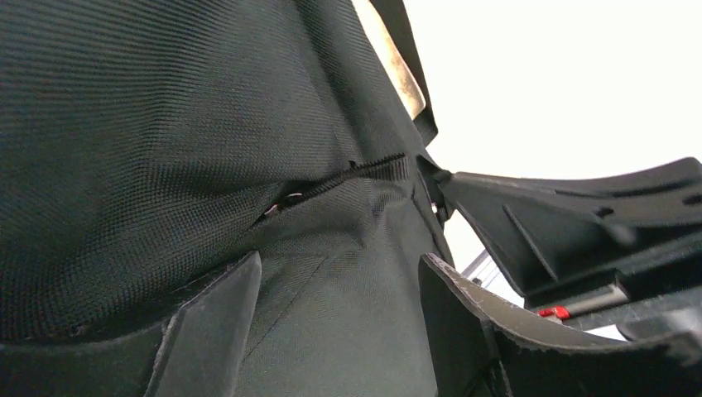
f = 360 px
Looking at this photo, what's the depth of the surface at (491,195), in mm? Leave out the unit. 198
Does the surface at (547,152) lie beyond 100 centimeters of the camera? No.
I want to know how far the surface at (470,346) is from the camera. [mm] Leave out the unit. 81
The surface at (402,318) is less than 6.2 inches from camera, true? No.
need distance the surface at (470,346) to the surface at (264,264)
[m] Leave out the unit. 0.096
